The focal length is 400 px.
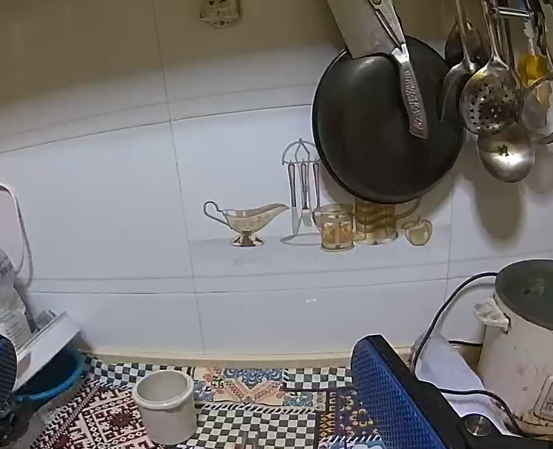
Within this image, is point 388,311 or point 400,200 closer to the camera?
point 400,200

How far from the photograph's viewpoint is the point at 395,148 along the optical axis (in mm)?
524

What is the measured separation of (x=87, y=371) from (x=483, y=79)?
2.755 ft

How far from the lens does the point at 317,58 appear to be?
562 millimetres

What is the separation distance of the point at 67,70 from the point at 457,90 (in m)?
0.610

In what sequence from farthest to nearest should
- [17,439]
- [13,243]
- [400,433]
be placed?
[13,243] → [17,439] → [400,433]

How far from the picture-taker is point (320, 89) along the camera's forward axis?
1.697 ft

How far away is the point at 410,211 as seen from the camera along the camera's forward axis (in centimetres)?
62.1

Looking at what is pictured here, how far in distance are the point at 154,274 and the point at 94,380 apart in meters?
0.257

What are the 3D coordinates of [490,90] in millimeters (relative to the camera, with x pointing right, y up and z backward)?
(306, 178, -477)

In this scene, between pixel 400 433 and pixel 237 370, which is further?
pixel 237 370

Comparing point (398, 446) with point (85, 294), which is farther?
point (85, 294)

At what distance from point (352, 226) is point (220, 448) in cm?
39.6

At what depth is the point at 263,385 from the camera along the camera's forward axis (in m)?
0.668

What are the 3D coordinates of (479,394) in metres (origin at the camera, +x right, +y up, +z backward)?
(0.322, -0.246, -0.514)

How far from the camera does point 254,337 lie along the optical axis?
27.41 inches

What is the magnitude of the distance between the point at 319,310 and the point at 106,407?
41.2 centimetres

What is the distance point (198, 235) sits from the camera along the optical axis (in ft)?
2.127

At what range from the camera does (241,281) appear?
2.187ft

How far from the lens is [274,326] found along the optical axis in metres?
0.688

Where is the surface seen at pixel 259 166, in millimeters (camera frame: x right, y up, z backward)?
(-24, 89, -613)

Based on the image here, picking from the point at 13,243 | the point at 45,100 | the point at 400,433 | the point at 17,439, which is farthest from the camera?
the point at 13,243

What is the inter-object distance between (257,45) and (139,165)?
0.270 meters
